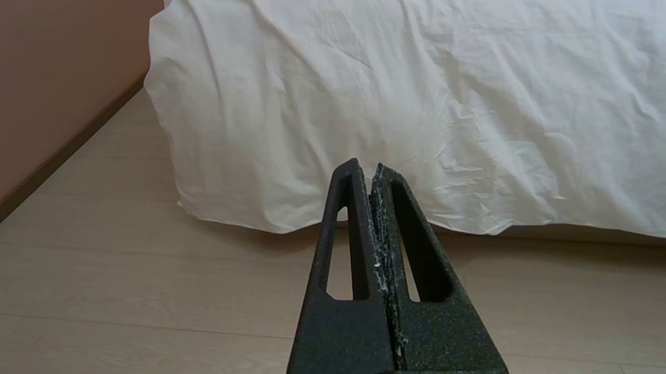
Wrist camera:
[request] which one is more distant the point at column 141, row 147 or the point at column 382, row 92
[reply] the point at column 141, row 147
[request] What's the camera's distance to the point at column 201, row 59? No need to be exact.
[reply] 76 cm
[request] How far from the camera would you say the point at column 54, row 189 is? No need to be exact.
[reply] 121 cm
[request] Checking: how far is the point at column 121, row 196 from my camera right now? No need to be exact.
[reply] 118 cm
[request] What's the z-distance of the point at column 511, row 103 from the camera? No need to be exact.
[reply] 68 cm
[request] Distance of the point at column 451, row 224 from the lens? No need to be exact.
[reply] 80 cm
